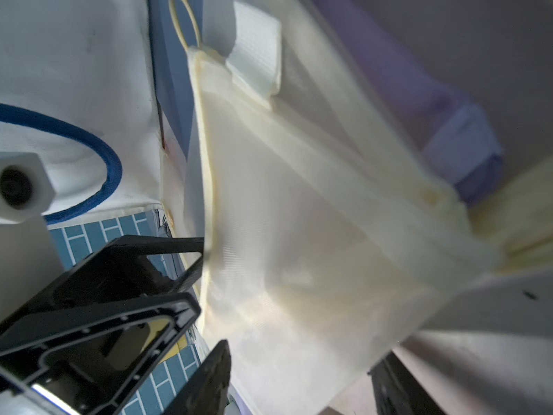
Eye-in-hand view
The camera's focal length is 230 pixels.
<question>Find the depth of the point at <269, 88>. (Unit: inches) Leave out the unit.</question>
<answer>3</answer>
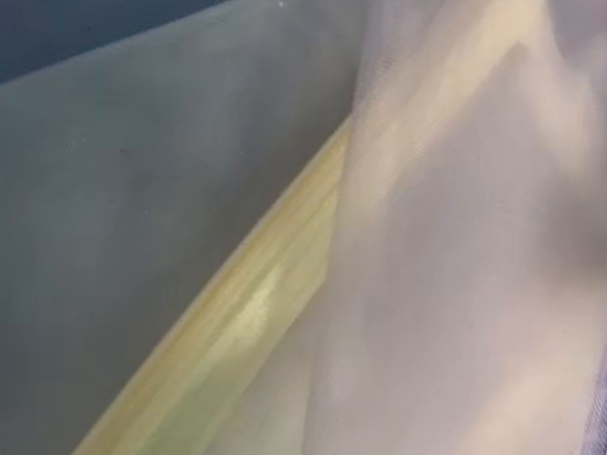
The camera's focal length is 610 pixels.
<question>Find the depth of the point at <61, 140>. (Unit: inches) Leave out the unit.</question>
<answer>5</answer>
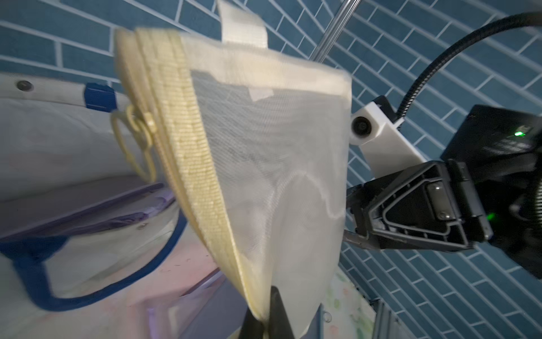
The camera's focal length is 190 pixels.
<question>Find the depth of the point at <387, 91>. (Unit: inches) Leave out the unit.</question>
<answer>23</answer>
